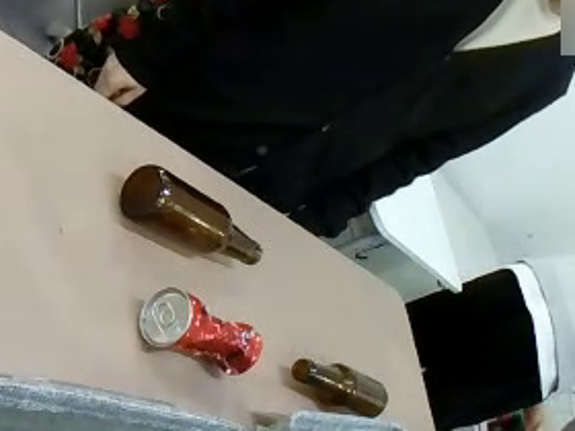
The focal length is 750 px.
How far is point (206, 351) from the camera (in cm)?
65.5
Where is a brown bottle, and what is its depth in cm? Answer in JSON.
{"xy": [159, 200], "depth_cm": 64.2}
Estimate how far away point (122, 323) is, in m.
0.604
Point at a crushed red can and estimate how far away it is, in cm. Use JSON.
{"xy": [177, 323], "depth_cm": 60.8}
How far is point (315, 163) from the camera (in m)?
1.058
